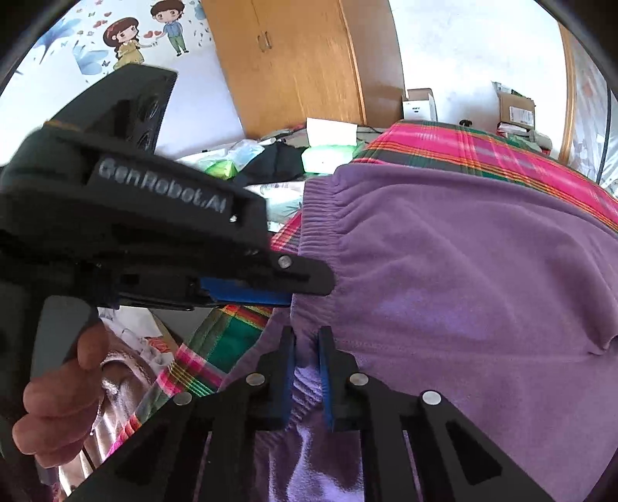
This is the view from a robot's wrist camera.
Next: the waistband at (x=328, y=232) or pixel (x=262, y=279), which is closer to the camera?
pixel (x=262, y=279)
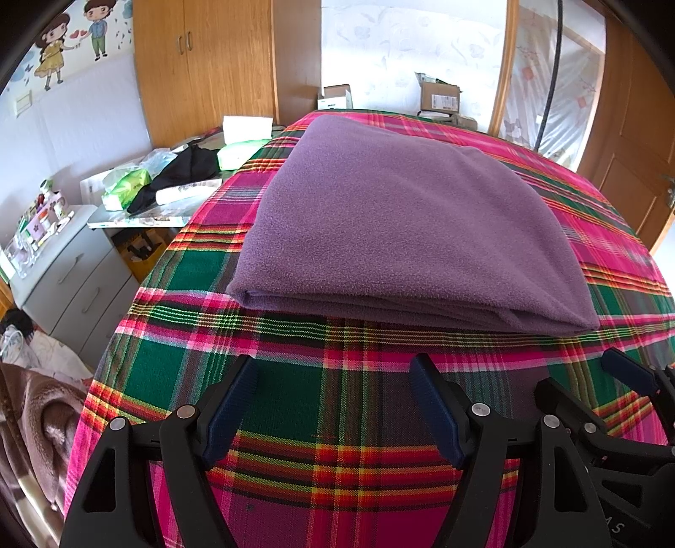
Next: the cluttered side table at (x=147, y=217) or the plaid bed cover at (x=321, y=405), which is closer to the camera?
plaid bed cover
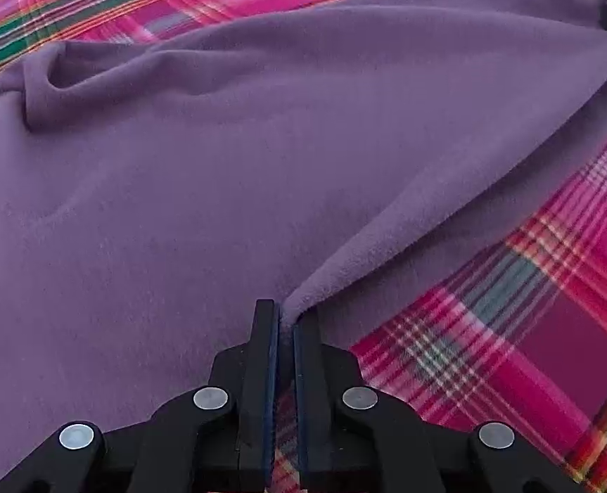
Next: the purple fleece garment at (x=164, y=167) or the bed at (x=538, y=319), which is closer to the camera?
bed
